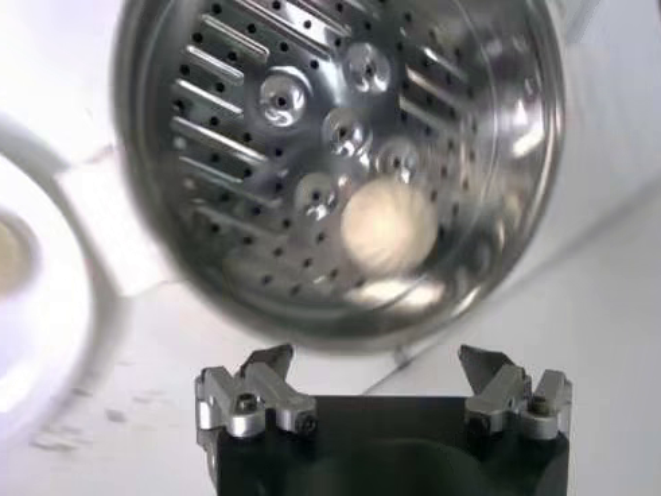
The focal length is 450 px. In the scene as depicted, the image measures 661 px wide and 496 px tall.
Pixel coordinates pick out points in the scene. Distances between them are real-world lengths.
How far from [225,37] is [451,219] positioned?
21.5 centimetres

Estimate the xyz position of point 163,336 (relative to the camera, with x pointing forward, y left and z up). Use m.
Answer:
(0.469, 0.172, -0.091)

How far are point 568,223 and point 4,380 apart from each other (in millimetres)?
683

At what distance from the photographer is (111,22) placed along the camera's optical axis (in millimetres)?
420

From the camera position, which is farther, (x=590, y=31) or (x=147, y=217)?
(x=590, y=31)

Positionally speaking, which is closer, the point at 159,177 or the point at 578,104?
the point at 159,177

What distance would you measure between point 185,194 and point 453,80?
0.227 meters

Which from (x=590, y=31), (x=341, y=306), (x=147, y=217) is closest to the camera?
(x=147, y=217)

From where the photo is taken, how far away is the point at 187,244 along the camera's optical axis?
0.909ft

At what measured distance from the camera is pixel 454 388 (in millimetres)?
499

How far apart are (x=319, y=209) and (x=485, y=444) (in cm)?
23.3

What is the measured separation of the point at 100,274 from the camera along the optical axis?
0.441 m

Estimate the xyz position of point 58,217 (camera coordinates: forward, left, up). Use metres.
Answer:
(0.410, 0.242, 0.027)

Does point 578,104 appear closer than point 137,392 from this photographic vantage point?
No

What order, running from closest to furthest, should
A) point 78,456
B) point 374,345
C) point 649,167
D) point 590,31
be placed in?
1. point 374,345
2. point 78,456
3. point 590,31
4. point 649,167

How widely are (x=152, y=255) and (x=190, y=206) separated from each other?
5.5 centimetres

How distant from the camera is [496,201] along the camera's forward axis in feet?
1.135

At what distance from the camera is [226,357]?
1.609 feet

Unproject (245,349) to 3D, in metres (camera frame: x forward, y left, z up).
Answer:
(0.496, 0.093, -0.112)

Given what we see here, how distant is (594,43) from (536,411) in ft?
2.022

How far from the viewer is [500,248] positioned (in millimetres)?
320

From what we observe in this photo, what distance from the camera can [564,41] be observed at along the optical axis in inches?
22.29

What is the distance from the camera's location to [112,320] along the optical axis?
1.484 feet
